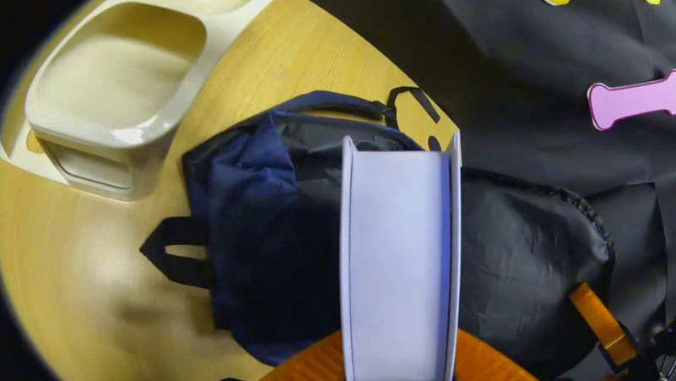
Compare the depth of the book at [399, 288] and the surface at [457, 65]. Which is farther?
the surface at [457, 65]
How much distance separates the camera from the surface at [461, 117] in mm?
572mm
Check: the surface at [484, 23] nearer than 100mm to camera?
no
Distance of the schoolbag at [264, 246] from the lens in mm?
219mm
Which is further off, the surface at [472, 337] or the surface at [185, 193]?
the surface at [185, 193]
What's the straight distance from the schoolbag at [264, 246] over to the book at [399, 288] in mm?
157mm
